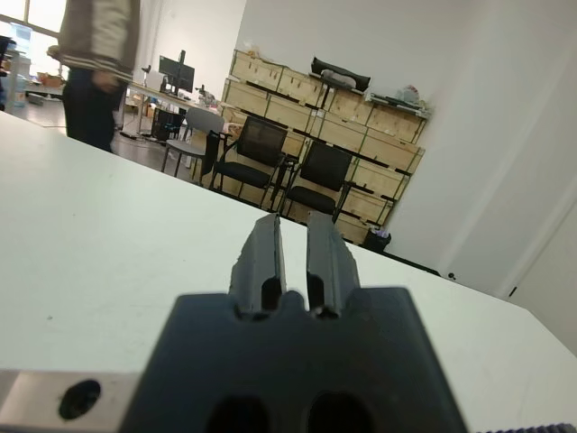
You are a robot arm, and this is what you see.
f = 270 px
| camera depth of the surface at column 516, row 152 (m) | 2.2 |
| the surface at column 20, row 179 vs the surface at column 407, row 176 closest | surface at column 20, row 179 |
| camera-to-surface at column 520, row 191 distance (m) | 2.3 |
